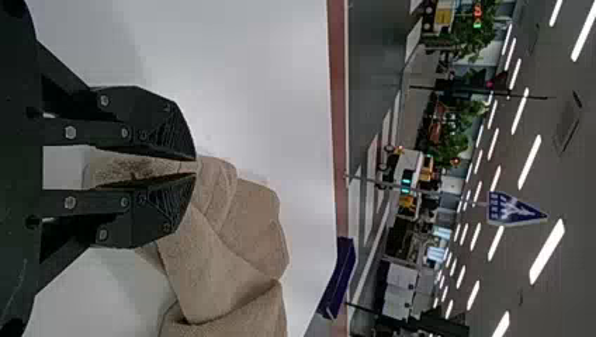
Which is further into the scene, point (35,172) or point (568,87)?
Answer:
point (568,87)
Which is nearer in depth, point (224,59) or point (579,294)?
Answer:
point (224,59)
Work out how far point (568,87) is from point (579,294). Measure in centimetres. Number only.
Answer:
327.3
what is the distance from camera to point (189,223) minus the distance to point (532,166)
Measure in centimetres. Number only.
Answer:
-554.3
